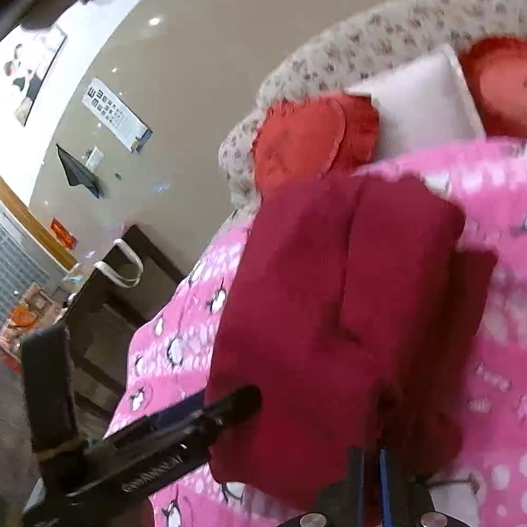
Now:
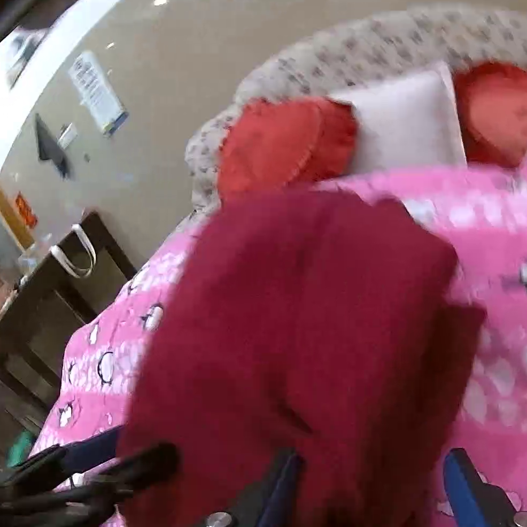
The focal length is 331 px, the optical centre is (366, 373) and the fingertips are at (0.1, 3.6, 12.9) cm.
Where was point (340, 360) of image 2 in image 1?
[383, 304]
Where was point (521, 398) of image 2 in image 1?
out of view
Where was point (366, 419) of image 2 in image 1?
[406, 348]
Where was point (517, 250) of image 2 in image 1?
[520, 203]
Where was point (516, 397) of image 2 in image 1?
out of view
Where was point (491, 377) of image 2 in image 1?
[510, 306]
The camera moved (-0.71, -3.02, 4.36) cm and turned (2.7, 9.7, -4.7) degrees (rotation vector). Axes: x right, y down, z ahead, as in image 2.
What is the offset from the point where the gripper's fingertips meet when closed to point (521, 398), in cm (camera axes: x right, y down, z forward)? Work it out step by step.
Match in image 1: out of view, so can't triangulate
Depth by eye ≈ 16.7 cm
Right of the camera ≈ 8.5 cm
Down from the camera ≈ 1.4 cm
Offset = (right, down, depth) − fingertips = (8.5, 1.4, 16.7) − (0.1, 3.6, 12.9) = (8.4, -2.2, 3.8) cm
Between the fingers? no
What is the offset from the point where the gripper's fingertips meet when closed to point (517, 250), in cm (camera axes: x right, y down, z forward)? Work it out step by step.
Match in image 1: (520, 203)
Lens distortion: too large to triangulate
Depth by eye ≈ 18.2 cm
Right of the camera ≈ 9.5 cm
Down from the camera ≈ -7.7 cm
Offset = (right, down, depth) − fingertips = (9.5, -7.7, 18.2) − (0.1, 3.6, 12.9) = (9.4, -11.3, 5.3) cm
Between the fingers? no
